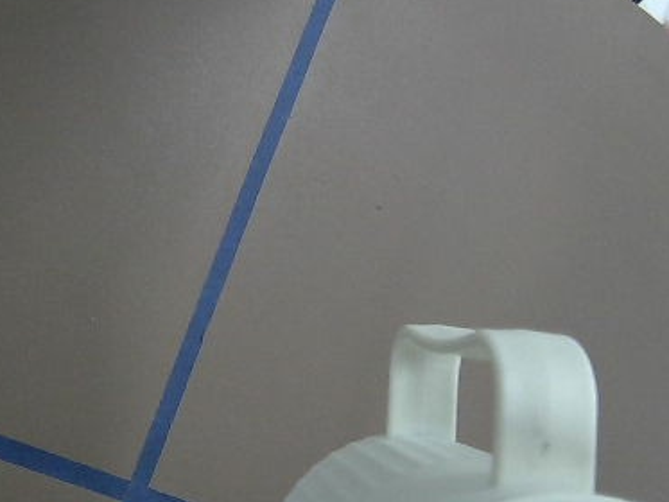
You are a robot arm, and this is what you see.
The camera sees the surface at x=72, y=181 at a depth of 377 mm.
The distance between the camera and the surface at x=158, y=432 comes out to 392 mm.
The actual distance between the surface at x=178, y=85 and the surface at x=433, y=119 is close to 155 mm.
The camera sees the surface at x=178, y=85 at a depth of 407 mm.
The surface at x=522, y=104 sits 524 mm from the camera.
